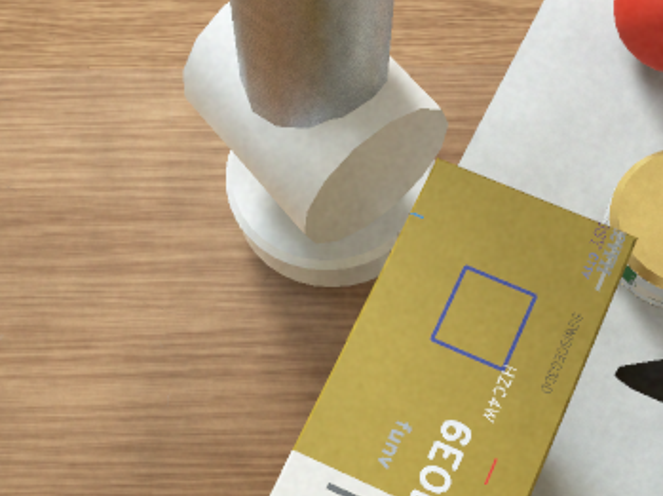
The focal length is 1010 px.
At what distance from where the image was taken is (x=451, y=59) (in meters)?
1.63

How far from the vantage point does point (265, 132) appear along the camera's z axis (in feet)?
1.50

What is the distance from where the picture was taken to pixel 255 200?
0.55 metres

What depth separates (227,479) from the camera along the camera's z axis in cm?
53.1

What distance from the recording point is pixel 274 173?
460mm

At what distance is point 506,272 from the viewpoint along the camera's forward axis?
0.824 ft

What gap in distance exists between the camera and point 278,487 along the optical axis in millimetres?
238

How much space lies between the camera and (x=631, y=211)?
1.717 ft
